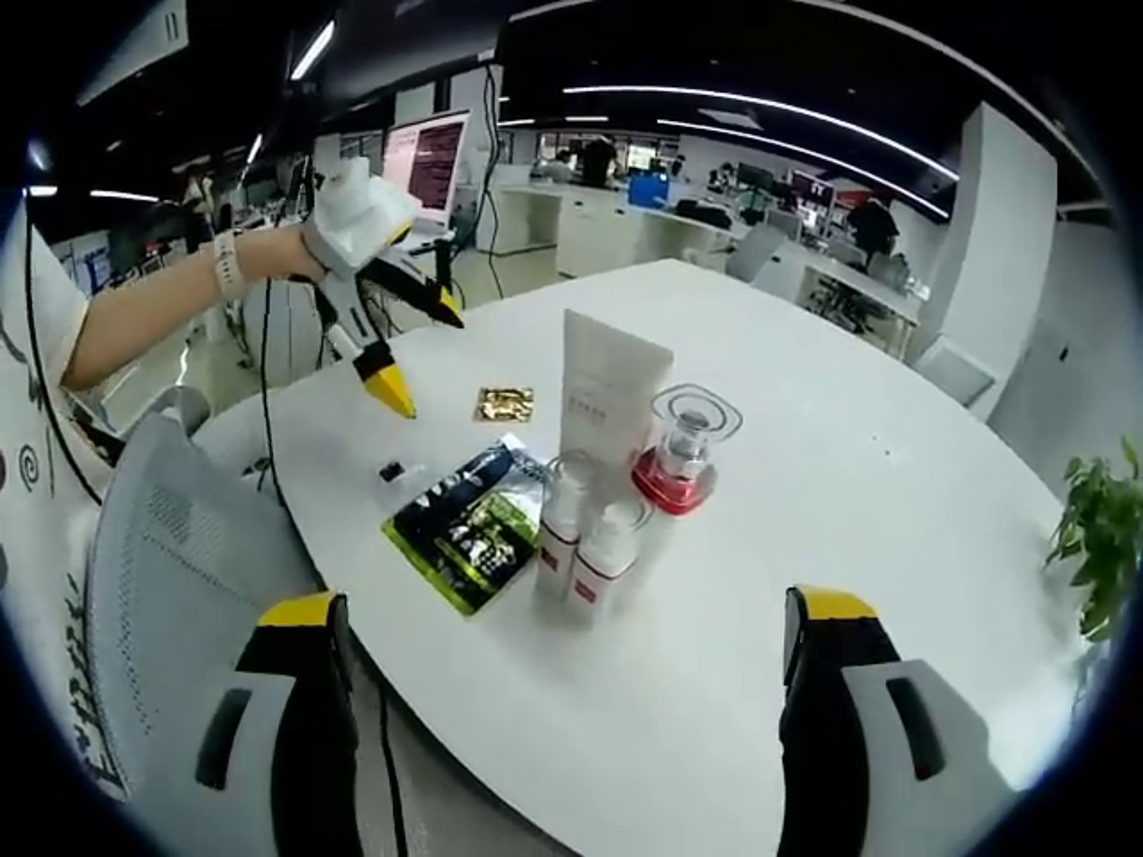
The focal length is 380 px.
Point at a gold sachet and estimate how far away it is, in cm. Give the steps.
Location: (504, 406)
Edge pixels: (475, 405), (533, 405)
Size in the image = 533 - 475 = 58 px
Physical size ≈ 6.6 cm
Distance = focal length · physical size / size in the image = 380 · 6.6 / 58 = 43.2 cm
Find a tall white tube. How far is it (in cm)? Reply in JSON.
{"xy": [608, 393], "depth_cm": 18.4}
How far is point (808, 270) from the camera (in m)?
1.834
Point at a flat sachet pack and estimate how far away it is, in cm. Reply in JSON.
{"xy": [465, 522], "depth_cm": 29.7}
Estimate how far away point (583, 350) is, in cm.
18.4
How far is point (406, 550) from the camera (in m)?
0.270
